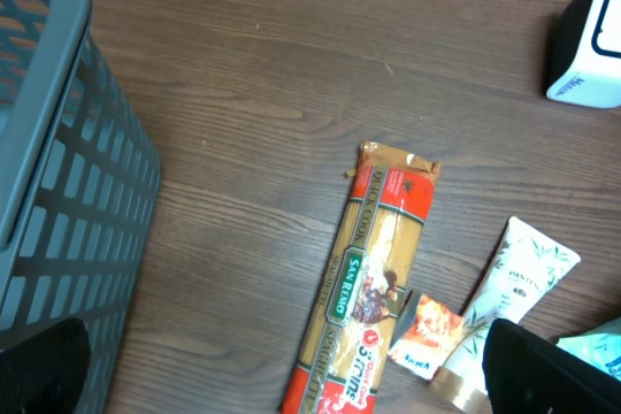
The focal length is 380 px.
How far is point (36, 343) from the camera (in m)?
0.072
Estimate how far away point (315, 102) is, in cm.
44.7
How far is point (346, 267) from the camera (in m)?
0.384
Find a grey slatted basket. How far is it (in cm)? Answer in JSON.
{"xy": [35, 160], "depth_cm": 15.9}
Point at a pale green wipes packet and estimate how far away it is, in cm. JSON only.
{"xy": [610, 346], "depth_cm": 37.3}
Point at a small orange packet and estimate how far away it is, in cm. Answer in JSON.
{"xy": [431, 327], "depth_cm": 37.2}
